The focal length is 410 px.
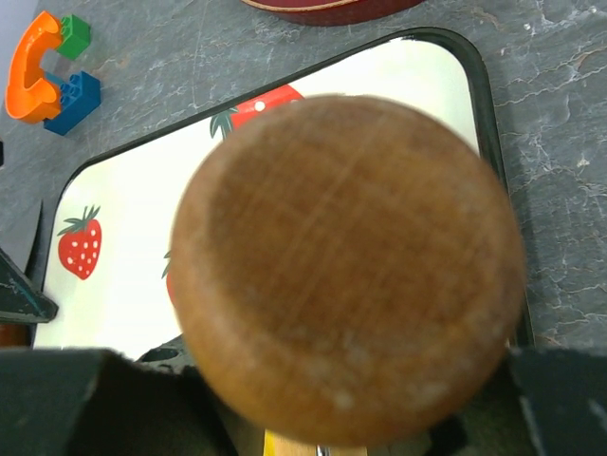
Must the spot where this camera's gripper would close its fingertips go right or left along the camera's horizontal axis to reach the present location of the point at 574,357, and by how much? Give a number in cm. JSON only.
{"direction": "right", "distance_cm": 1.8}

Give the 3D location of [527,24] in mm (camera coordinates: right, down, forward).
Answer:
(111, -101, 197)

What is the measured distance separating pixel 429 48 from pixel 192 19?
23.4cm

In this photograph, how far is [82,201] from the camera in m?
0.36

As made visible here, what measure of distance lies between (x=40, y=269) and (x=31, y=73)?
21.6cm

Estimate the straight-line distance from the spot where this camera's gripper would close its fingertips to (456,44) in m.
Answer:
0.14

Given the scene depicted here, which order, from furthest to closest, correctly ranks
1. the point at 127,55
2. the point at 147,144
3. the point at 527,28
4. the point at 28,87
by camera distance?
the point at 28,87 > the point at 127,55 > the point at 147,144 > the point at 527,28

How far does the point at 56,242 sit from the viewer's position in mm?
368

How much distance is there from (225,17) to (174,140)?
0.11 meters

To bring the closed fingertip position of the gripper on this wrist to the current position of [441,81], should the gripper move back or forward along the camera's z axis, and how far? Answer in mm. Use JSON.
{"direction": "forward", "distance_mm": 58}

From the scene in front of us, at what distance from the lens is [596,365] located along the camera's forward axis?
0.114ft

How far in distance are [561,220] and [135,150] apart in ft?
1.00

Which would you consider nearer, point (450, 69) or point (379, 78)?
point (450, 69)

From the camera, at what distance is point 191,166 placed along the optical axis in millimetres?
296

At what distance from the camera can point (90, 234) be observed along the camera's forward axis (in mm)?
343

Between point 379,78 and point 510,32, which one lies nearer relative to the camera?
point 510,32

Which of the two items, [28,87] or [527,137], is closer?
[527,137]

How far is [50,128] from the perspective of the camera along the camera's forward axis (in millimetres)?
427

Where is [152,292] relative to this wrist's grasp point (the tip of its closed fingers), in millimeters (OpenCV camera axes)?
(-109, 26, 136)

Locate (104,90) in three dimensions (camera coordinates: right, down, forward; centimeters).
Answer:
(-19.7, -13.6, 41.5)

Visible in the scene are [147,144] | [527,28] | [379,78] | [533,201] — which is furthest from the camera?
[147,144]

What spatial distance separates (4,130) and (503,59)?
0.58 metres

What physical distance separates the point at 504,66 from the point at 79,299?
1.101 feet

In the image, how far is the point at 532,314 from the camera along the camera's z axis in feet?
0.54

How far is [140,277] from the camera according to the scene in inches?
11.62

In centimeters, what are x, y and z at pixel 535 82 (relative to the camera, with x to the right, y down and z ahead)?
(11.0, -6.9, 18.8)

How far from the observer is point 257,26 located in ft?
1.01
